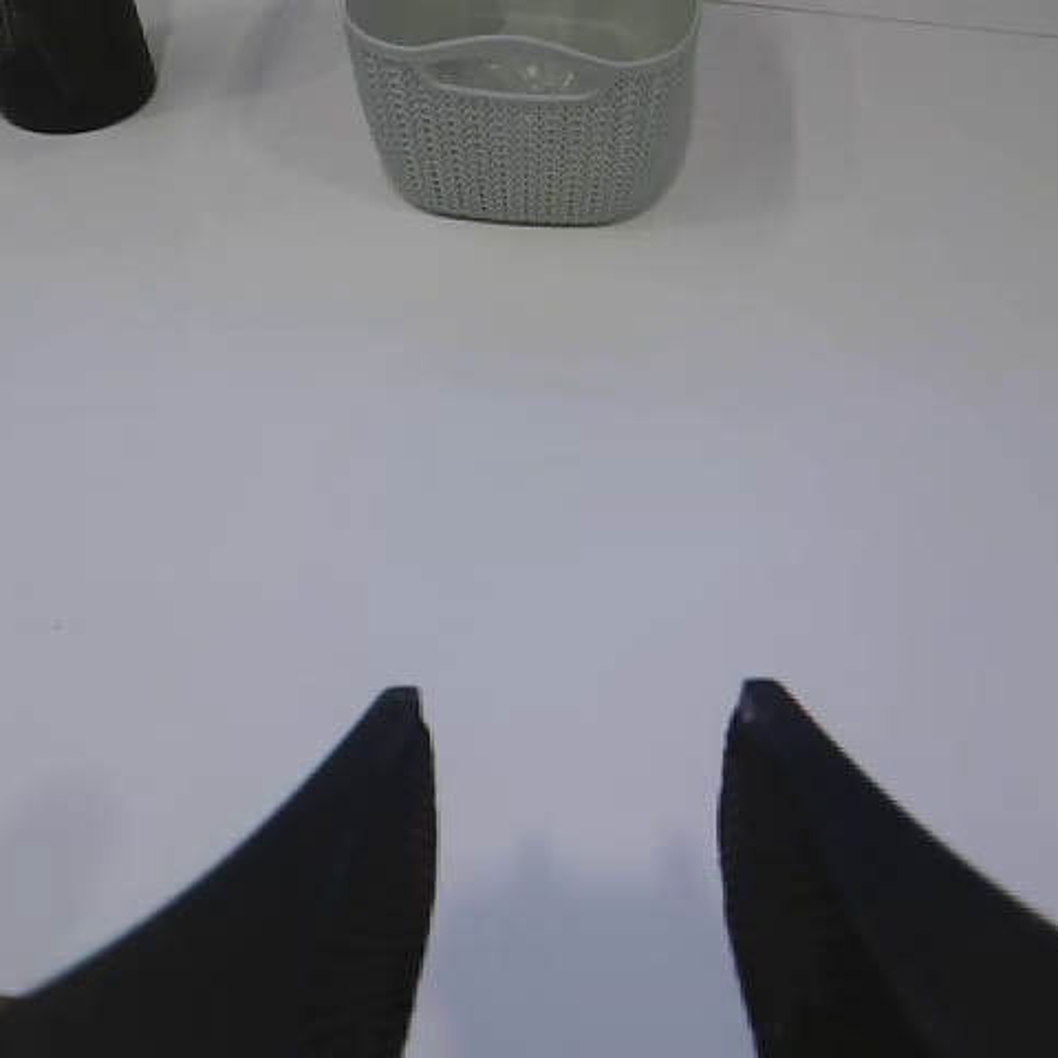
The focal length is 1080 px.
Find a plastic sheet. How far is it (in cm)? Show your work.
Position in the image: (516, 73)
Edges: (437, 74), (585, 74)
Size in the image = 585 − 437 = 148 px
Real size ≈ 6.0 cm
Depth = focal length × real size / size in the image = 1080 × 6.0 / 148 = 43.8 cm
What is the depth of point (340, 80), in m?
0.57
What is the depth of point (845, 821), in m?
0.09
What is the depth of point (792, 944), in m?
0.09
